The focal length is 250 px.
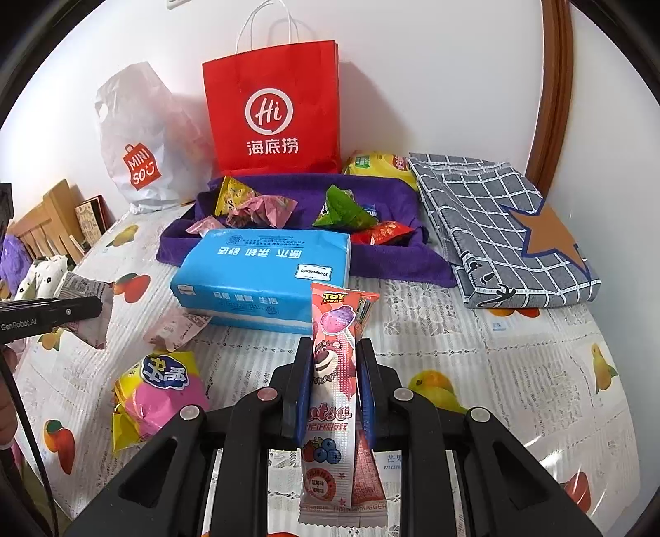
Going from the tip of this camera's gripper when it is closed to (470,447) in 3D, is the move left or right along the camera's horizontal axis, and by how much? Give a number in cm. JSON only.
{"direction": "right", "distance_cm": 3.7}

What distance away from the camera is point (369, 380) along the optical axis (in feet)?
0.264

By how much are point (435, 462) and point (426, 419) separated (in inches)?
0.64

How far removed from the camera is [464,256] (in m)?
0.240

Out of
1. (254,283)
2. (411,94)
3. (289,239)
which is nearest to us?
(254,283)

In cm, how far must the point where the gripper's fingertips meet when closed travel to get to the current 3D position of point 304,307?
6.5

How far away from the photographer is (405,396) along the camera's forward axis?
2.86 inches

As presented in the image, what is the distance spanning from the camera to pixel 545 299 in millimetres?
217

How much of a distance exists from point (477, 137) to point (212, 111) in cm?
52.8

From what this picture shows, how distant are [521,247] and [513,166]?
0.322 metres

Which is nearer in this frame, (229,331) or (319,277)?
(319,277)

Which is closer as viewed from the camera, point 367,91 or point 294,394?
point 294,394

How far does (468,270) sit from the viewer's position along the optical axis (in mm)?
229

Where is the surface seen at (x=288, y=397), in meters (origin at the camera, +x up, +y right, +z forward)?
(-0.036, -0.015, 0.072)

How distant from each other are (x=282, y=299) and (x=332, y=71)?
33.5 cm

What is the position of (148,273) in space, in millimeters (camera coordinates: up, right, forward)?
(10, -257, 283)

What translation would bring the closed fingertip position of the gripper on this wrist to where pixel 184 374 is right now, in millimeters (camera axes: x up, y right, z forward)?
(-26, -102, 12)

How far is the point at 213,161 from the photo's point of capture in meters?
0.430

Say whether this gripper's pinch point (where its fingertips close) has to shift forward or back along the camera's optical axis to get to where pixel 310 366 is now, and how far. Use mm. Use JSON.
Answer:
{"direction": "back", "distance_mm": 36}

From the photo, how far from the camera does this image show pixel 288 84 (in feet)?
0.984

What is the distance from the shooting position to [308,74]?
11.24 inches

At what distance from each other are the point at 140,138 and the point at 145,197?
0.133 metres

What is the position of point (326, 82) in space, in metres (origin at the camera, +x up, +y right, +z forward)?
(0.295, -0.013, 0.294)

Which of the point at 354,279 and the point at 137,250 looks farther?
the point at 137,250

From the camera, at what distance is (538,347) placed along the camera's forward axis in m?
0.196

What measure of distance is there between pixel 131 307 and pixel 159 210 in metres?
0.281

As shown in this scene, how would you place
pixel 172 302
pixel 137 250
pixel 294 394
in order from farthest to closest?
pixel 137 250
pixel 172 302
pixel 294 394
